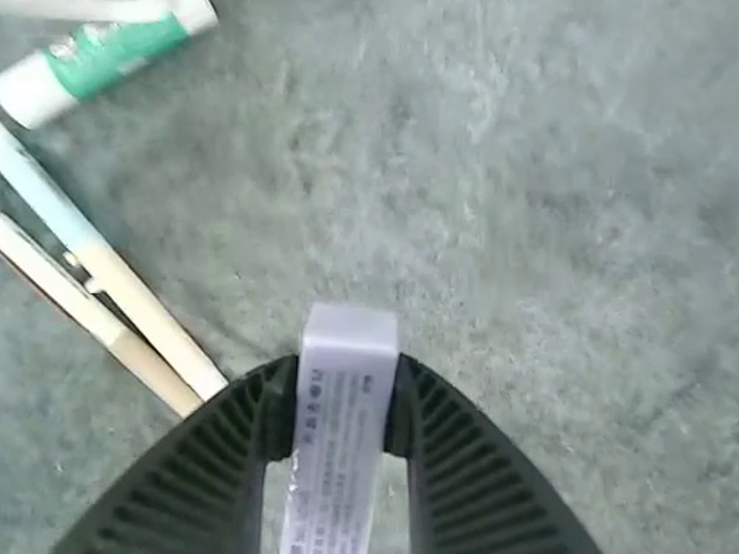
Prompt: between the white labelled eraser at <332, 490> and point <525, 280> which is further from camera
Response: point <525, 280>

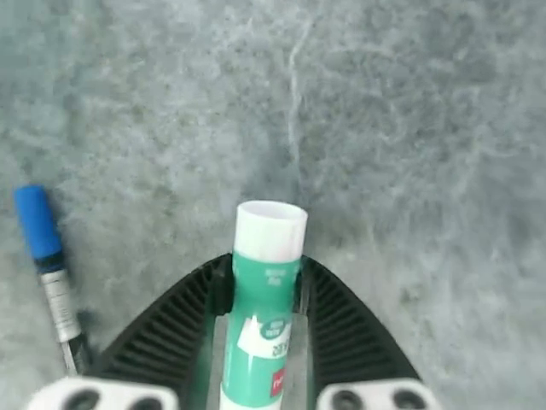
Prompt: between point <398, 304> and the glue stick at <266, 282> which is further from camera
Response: point <398, 304>

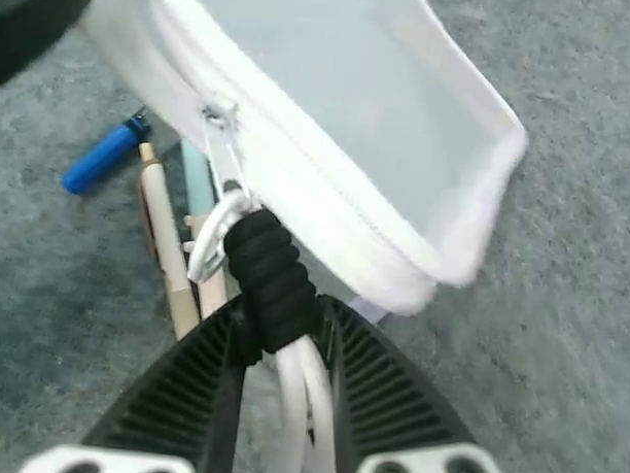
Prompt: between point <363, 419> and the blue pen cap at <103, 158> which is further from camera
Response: blue pen cap at <103, 158>

